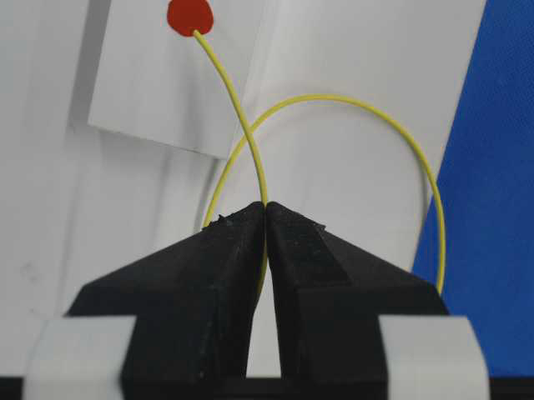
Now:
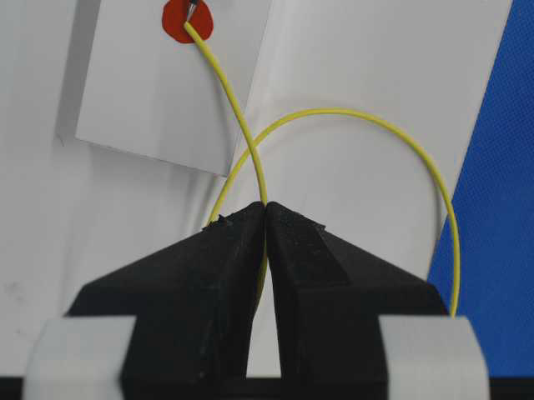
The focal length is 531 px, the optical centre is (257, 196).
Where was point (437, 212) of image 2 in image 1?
[423, 194]
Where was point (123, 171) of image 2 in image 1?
[129, 157]
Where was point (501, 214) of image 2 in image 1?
[483, 195]
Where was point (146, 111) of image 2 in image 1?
[152, 99]
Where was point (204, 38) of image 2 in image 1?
[204, 33]
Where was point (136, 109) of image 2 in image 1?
[143, 97]
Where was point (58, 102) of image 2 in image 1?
[69, 94]
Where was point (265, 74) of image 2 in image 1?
[261, 66]
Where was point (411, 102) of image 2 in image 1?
[397, 91]
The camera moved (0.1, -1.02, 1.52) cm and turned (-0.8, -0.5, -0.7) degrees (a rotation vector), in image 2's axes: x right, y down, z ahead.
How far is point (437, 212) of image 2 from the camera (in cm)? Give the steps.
Match in image 1: (423, 194)
Lens distortion: small
Without the rotation = (423, 194) rotated by (0.8, 0.5, 0.7) degrees = (428, 189)
Parallax in y = 189 - 212 = -23 px
Pixels from centre = 189 - 196 = -7 px
Depth = (focal length * move down - pixels from centre * move ahead) / parallax = (531 * (-1.02) - (-7) * 1.52) / (-23) = (-541.62 - (-10.64)) / (-23) = -530.98 / (-23) = 23.1 cm
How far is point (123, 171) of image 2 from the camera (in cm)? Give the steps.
Match in image 1: (129, 157)
Lens distortion: small
Without the rotation = (129, 157) rotated by (0.8, 0.5, 0.7) degrees = (134, 148)
Parallax in y = 148 - 171 = -23 px
Pixels from centre = 148 - 196 = -48 px
Depth = (focal length * move down - pixels from centre * move ahead) / parallax = (531 * (-1.02) - (-48) * 1.52) / (-23) = (-541.62 - (-72.96)) / (-23) = -468.66 / (-23) = 20.4 cm
